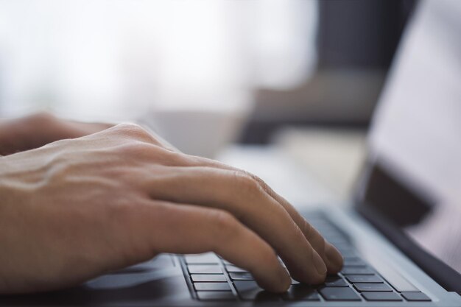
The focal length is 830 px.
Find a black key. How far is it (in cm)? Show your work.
Location: (253, 291)
Edges: (233, 284), (280, 299)
Size in pixels = √((280 - 233)² + (299 - 284)²) = 49 px
Actual size ≈ 1.9 cm
Depth = focal length · actual size / size in pixels = 830 · 1.9 / 49 = 32.2 cm
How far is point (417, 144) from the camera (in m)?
0.482
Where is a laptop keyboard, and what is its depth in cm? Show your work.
Location: (333, 288)
Edges: (187, 277), (430, 300)
Size in pixels = √((430 - 187)² + (300 - 277)²) = 244 px
Actual size ≈ 10.1 cm
Depth = focal length · actual size / size in pixels = 830 · 10.1 / 244 = 34.4 cm
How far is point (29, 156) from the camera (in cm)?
35.1
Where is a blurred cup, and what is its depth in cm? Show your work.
Location: (197, 129)
Edges: (140, 121), (241, 131)
Size in pixels = √((241 - 140)² + (131 - 121)²) = 101 px
Actual size ≈ 8.1 cm
Depth = focal length · actual size / size in pixels = 830 · 8.1 / 101 = 66.6 cm
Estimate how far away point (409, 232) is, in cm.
43.5
